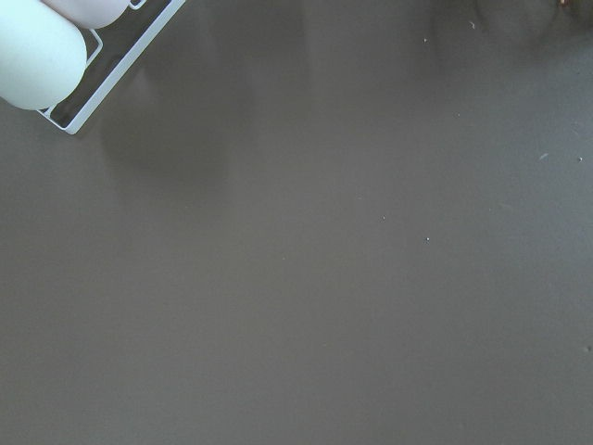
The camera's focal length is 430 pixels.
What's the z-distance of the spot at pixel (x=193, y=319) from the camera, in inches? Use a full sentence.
The spot at pixel (x=193, y=319) is at a depth of 14.6 in.

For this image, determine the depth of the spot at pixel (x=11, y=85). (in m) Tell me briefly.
The depth of the spot at pixel (x=11, y=85) is 0.281 m.

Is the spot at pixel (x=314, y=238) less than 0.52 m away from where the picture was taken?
yes

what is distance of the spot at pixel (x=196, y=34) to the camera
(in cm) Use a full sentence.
The camera sees the spot at pixel (x=196, y=34) at a depth of 39.6 cm.

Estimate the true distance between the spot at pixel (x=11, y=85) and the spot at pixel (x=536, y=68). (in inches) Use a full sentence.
The Euclidean distance from the spot at pixel (x=11, y=85) to the spot at pixel (x=536, y=68) measures 16.4 in.

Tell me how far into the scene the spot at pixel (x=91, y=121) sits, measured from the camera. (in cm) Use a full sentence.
The camera sees the spot at pixel (x=91, y=121) at a depth of 39.0 cm.

